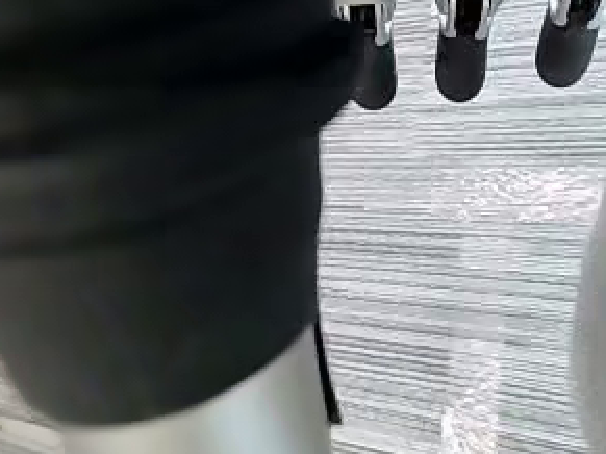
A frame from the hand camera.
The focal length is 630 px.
checking depth order, the spot at (473, 309) or the spot at (273, 213) nearer the camera?
spot at (273, 213)
Depth reading at the spot at (425, 323) in mm?
632
Along the viewing direction, how far away is the spot at (365, 284) in mm?
679
Does the spot at (253, 192) sit beyond the 27 mm mark from the camera? Yes or no?
yes
